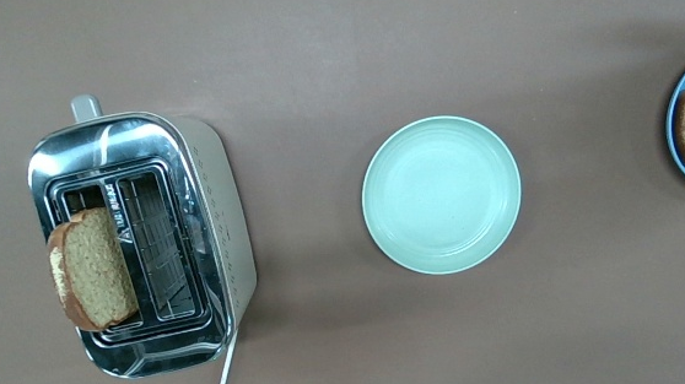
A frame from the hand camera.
- Which way should the toaster slide to get closer to the centre of the photo, right or left?
= right
- Which way should the camera pan to bring the toaster to the middle of the frame: left or right?
= left
